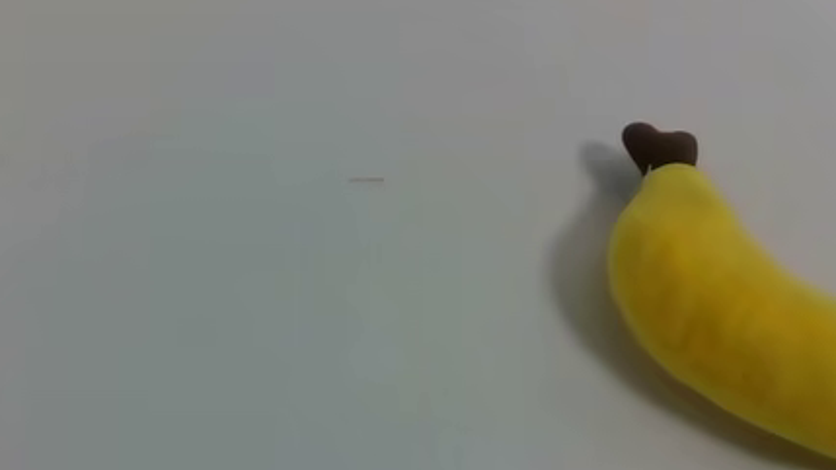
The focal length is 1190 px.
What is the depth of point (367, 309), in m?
0.42
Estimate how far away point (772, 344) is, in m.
0.37
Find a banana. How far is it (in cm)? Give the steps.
Position in the image: (743, 316)
Edge pixels: (686, 385), (788, 272)
Apparent size = sqrt((788 - 686)**2 + (385 - 272)**2) = 152 px
Real size ~ 4.8 cm
Depth = focal length * real size / apparent size = 1190 * 4.8 / 152 = 37.6 cm
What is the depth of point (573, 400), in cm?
40.5
